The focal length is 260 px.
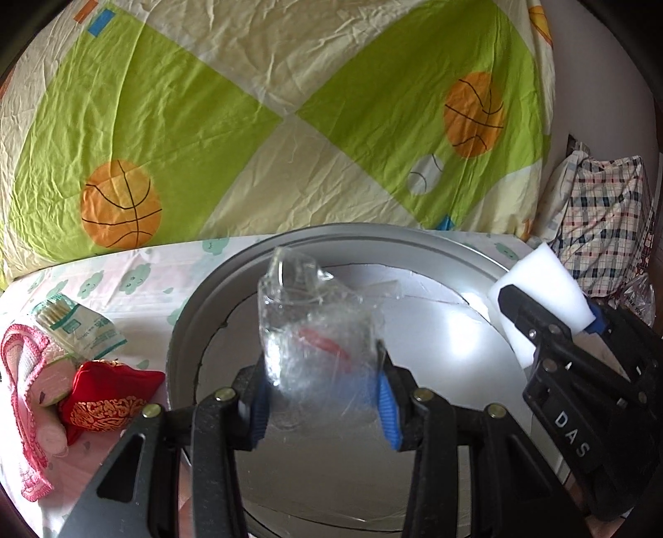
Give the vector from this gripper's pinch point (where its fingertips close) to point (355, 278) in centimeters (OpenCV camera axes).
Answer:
(3.3, -4.0, 13.3)

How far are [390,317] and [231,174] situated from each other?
26.0 cm

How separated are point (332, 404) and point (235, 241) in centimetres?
29.8

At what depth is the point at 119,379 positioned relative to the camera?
0.110 m

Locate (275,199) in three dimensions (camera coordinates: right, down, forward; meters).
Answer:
(-0.069, -0.118, 0.340)

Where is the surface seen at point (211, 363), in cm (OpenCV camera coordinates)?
(-7.8, 5.6, 15.8)

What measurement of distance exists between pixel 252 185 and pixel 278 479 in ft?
1.068

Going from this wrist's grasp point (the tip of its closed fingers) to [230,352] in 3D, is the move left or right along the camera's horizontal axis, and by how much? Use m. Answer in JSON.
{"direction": "left", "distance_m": 0.068}

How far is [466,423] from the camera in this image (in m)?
0.066

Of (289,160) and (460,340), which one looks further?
(289,160)

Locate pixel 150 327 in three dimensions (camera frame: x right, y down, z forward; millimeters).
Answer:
(-173, 44, 206)

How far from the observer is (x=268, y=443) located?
0.126 metres

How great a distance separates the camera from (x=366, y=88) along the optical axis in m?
0.255

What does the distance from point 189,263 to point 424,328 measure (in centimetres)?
29.0

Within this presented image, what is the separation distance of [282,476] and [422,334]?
15.9 cm

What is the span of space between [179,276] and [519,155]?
1.925ft

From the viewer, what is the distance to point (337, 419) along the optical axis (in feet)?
0.321

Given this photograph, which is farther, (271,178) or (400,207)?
(400,207)

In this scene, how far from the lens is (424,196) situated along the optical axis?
1.212ft

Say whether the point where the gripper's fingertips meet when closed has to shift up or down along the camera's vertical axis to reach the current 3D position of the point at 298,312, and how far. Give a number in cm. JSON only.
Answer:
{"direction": "up", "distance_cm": 2.3}

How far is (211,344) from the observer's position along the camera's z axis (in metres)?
0.171

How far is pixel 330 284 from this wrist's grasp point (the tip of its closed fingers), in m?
0.041

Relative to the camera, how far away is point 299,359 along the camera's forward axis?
9.5 cm

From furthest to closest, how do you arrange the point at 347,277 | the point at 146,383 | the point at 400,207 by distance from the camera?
the point at 400,207 → the point at 347,277 → the point at 146,383

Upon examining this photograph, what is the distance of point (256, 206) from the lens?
1.113 feet

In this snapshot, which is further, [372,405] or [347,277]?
[347,277]

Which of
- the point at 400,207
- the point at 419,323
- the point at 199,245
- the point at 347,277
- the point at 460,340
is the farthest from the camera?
the point at 400,207
